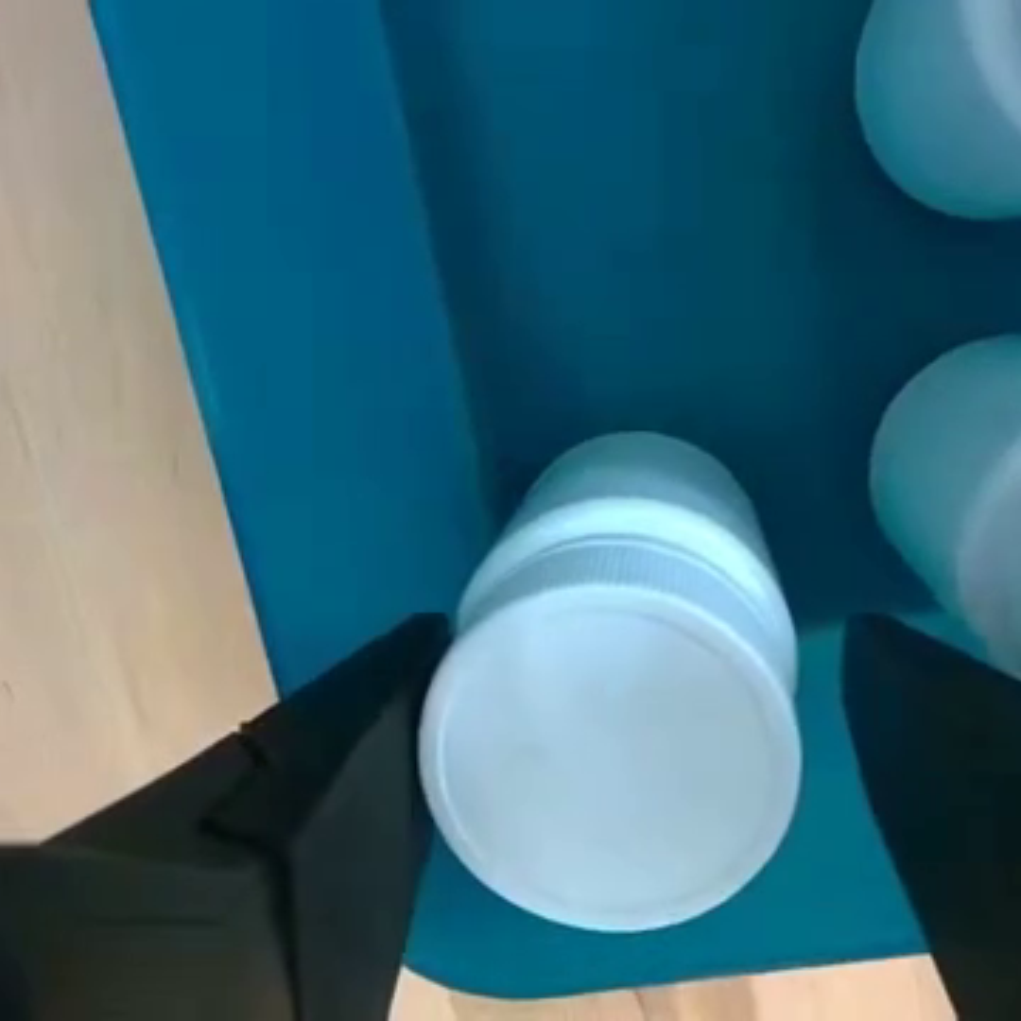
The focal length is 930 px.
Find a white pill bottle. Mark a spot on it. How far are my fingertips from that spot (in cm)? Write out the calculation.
Where the fingertips would meet: at (669, 669), depth ~ 10.9 cm
White pill bottle: at (614, 744), depth ~ 8.4 cm
Ahead = object depth - fingertip depth = 8.4 - 10.9 = -2.5 cm
Right of the fingertips ~ -0.7 cm
Down from the fingertips ~ 0.3 cm
Total distance = sqrt(ahead**2 + right**2 + down**2) = sqrt((-2.5)**2 + (-0.7)**2 + 0.3**2) = 2.6 cm
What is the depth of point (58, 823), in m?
0.179
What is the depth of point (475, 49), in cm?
13.9
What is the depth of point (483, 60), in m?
0.139
